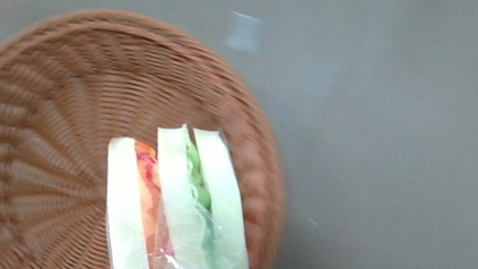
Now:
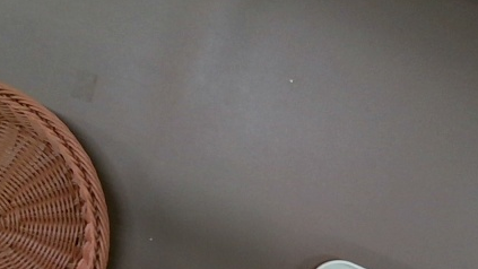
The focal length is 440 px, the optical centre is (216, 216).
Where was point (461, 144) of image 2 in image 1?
out of view
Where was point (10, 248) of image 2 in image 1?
hidden
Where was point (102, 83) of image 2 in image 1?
[266, 29]
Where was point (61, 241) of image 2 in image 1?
hidden
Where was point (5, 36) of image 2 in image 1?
out of view
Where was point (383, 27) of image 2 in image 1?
out of view
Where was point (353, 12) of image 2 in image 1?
out of view
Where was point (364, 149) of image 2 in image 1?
out of view
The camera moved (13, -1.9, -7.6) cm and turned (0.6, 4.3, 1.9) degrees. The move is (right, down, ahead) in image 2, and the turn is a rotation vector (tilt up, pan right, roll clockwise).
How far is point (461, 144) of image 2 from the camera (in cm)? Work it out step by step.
In image 1: out of view, so can't triangulate
Depth by eye ~ 45.5 cm
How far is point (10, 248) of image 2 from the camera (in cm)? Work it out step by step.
In image 1: hidden, so can't triangulate
Depth by eye ~ 47.9 cm
